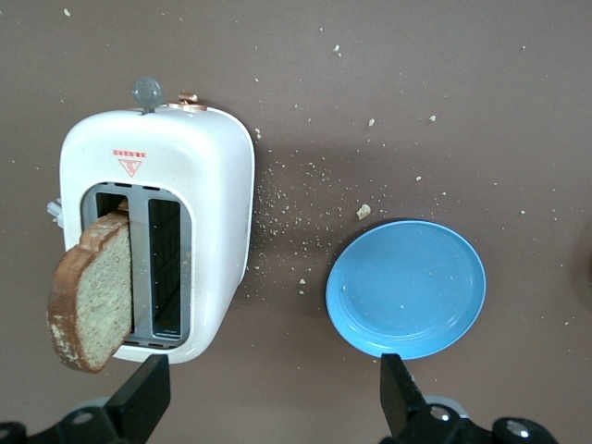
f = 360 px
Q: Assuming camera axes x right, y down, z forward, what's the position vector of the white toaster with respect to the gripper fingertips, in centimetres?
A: [-5.3, -9.4, 11.4]
